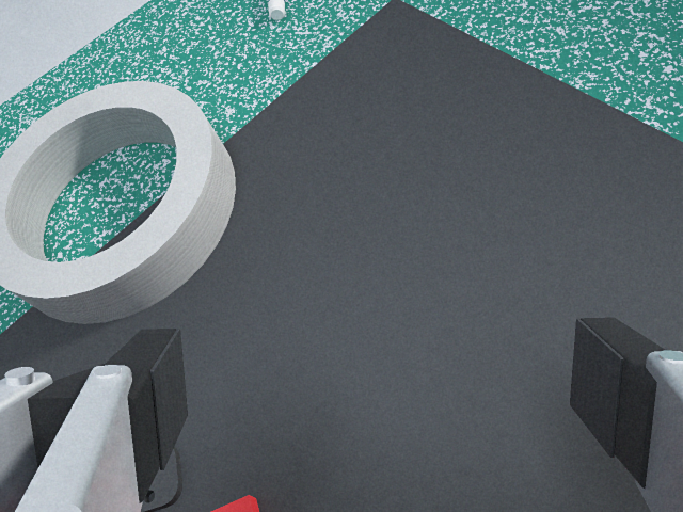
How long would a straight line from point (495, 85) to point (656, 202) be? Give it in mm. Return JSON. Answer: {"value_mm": 80}
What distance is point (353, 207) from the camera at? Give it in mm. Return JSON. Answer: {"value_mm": 247}
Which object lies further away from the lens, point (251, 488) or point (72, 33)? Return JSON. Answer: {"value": "point (72, 33)"}
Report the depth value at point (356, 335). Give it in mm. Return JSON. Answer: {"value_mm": 220}
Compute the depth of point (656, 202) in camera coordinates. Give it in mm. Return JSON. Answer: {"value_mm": 217}
